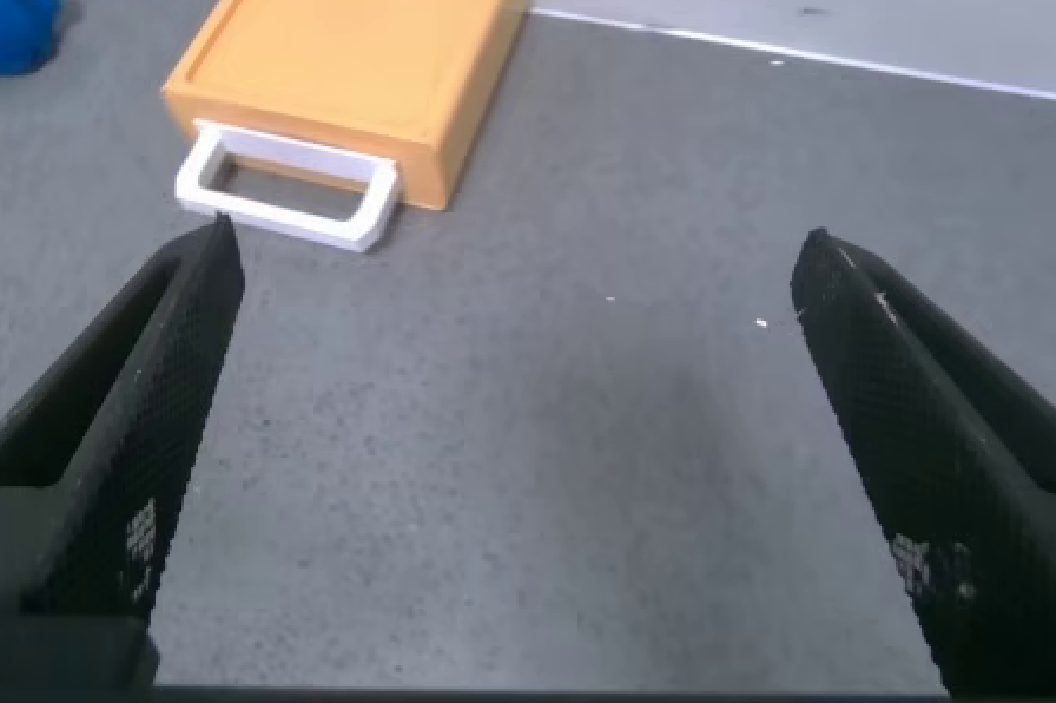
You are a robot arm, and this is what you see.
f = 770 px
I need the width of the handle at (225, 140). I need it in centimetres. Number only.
6.5

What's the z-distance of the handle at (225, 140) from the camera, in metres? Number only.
0.527

